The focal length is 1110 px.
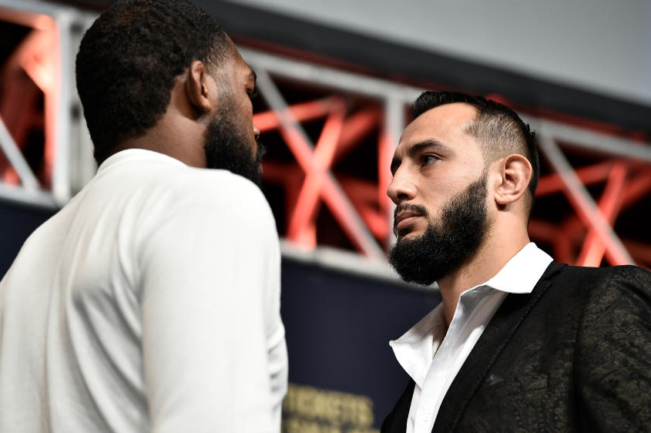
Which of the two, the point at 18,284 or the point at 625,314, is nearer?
the point at 18,284

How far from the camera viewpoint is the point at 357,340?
19.2 feet

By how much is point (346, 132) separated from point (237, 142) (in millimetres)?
5457

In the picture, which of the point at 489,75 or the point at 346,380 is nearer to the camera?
the point at 346,380

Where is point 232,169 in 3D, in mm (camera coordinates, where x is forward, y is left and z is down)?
(1627, 136, -68)

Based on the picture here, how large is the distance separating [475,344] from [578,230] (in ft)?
19.6

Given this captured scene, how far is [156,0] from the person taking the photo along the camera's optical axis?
167 centimetres

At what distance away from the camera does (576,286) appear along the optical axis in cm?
204

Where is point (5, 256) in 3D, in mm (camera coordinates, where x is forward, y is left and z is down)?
(5285, 1513, 188)

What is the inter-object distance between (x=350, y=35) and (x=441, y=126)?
14.0 ft

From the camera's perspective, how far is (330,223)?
7.53 meters

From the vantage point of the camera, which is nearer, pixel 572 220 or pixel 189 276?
pixel 189 276

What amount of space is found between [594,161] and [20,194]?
4.10 m

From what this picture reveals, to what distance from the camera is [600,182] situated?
8.08 metres

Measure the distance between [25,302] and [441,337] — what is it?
112cm

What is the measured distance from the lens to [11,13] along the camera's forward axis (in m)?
6.08

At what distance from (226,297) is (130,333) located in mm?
141

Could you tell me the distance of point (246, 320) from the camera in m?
1.35

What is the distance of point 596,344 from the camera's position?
1.89m

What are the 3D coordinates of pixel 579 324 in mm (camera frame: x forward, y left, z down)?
(1950, -446, 190)

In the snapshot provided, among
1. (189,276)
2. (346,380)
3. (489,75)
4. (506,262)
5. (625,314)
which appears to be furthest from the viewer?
(489,75)

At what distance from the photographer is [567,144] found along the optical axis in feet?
24.4

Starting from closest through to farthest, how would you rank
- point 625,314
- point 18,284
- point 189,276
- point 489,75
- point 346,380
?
point 189,276 < point 18,284 < point 625,314 < point 346,380 < point 489,75
